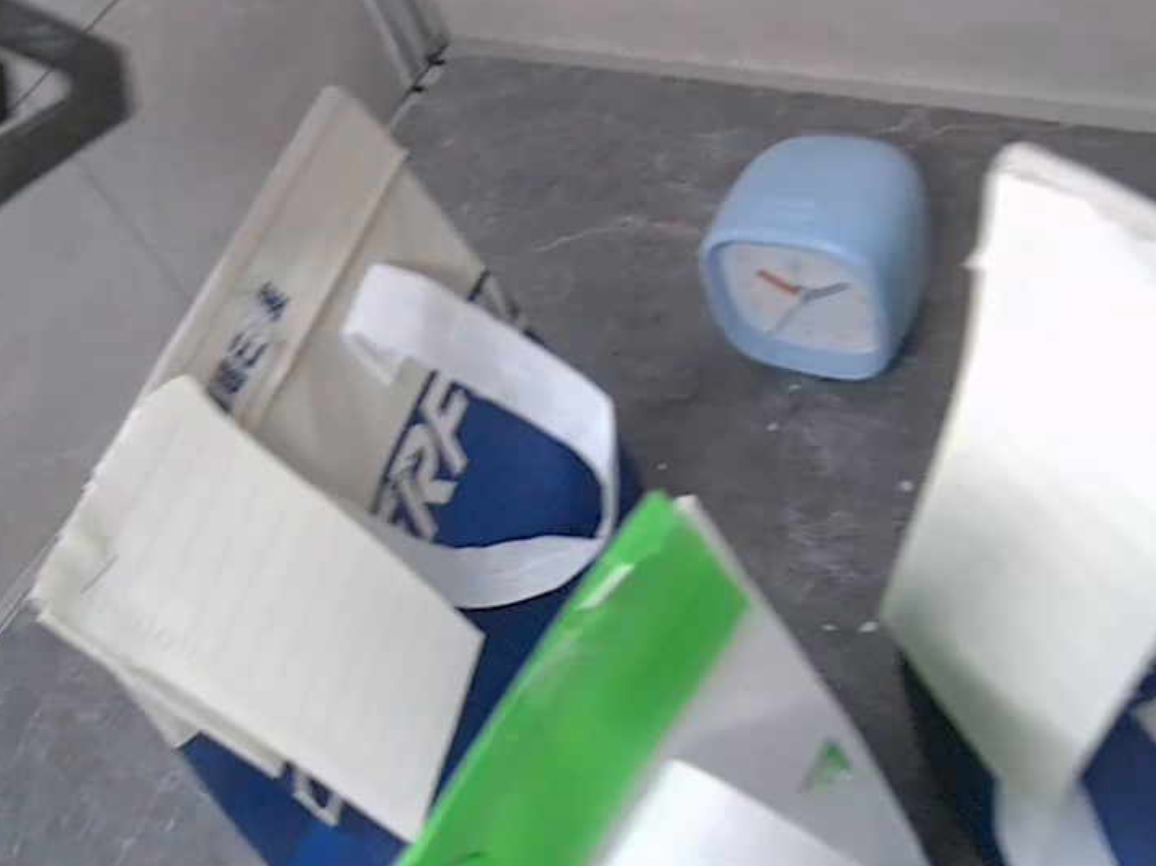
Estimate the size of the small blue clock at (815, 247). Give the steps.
True size ≈ 10.6 cm
Edge pixels: (790, 369), (838, 138)
Size in the image = √((838 − 790)² + (369 − 138)²) = 236 px
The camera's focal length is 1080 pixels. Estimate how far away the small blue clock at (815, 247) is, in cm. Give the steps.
Depth = focal length × true size / size in the image = 1080 × 10.6 / 236 = 48.5 cm
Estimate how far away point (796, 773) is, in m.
0.242
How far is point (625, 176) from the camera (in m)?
0.690
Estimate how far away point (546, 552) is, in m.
0.396
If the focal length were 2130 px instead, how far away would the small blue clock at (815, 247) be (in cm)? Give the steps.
Depth = focal length × true size / size in the image = 2130 × 10.6 / 236 = 95.7 cm
